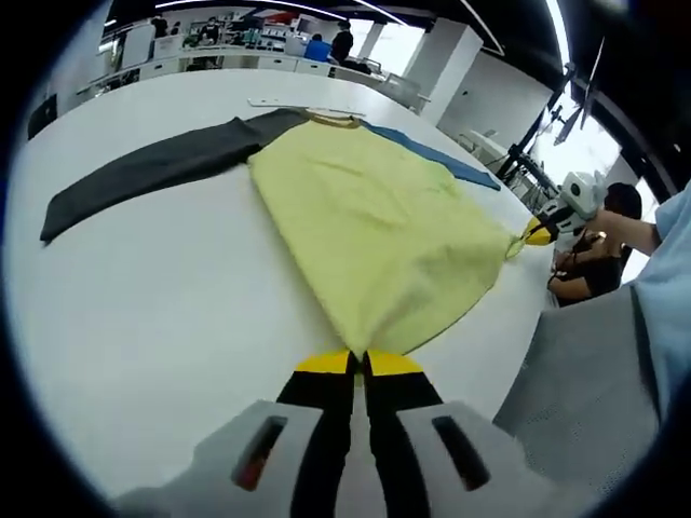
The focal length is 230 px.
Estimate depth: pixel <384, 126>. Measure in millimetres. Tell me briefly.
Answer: About 495mm from the camera.
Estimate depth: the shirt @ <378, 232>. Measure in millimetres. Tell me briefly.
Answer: About 203mm from the camera.
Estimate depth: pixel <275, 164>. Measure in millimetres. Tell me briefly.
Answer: About 228mm from the camera.
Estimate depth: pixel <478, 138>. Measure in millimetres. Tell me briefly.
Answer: About 1866mm from the camera.
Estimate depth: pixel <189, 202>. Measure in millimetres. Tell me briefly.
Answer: About 161mm from the camera.
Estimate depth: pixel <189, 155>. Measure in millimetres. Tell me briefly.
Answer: About 194mm from the camera.
